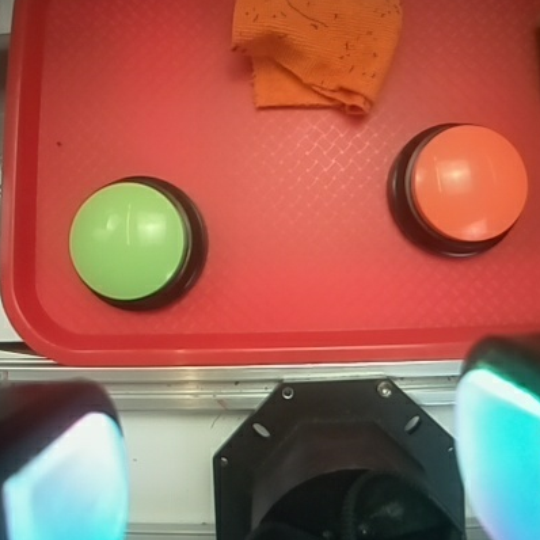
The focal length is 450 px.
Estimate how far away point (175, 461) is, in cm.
28.2
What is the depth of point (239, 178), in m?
0.295
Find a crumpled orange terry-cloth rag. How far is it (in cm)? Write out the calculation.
Pixel: (319, 42)
Endpoints: (232, 38), (395, 49)
Size in the image = √((395 − 232)² + (49 − 38)²) = 163 px
Physical size ≈ 10.0 cm
Distance from the camera = focal length × physical size / size in the image = 450 × 10.0 / 163 = 27.6 cm
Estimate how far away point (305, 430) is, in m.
0.255
